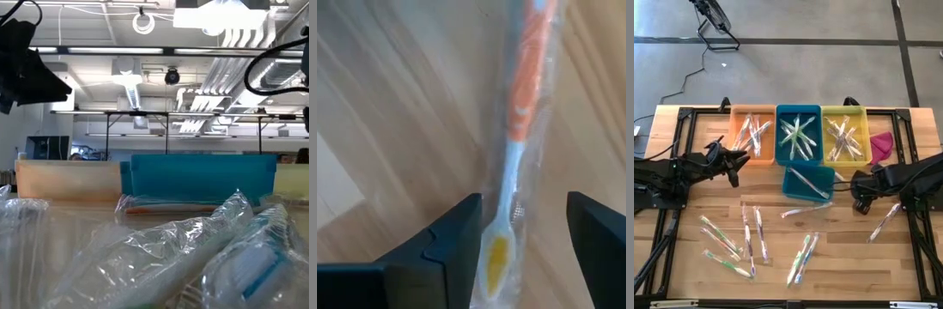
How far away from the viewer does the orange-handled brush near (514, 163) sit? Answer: ~107 mm
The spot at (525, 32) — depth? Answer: ~105 mm
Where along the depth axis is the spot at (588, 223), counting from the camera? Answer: ~81 mm
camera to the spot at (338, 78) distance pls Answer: ~112 mm
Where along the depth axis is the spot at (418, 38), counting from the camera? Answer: ~109 mm
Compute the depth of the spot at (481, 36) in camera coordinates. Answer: ~107 mm
